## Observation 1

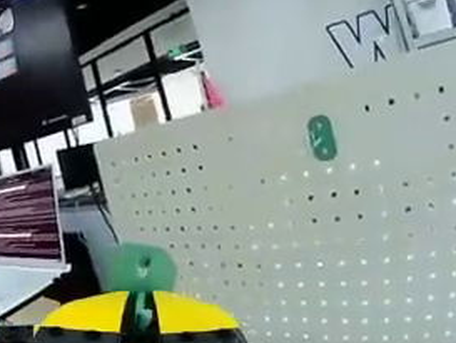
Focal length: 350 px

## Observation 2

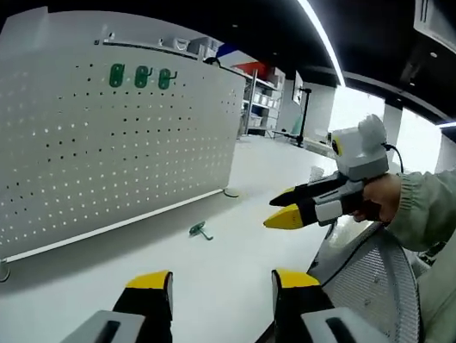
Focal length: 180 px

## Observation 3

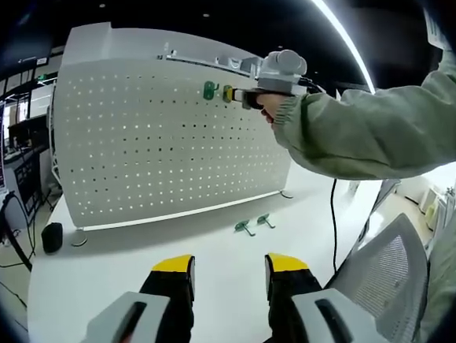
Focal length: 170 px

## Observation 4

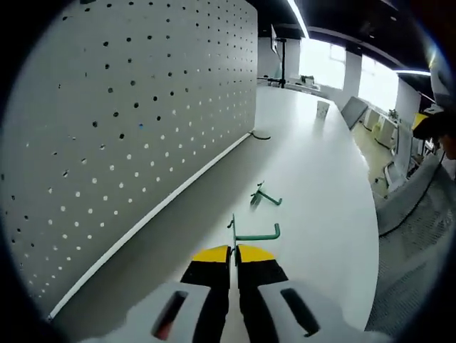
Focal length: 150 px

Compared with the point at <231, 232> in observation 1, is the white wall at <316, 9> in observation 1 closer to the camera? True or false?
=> False.
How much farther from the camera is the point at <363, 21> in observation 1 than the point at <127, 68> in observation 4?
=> 7.6 ft.
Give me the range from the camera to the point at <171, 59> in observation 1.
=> 12.8 ft.
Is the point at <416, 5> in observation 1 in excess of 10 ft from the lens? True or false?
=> False.
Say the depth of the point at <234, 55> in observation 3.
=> 9.1 ft.
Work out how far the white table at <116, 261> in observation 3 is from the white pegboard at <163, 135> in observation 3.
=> 0.9 ft.
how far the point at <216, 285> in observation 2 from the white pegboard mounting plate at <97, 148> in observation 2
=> 1.0 ft.
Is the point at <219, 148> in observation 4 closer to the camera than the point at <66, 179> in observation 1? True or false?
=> True.
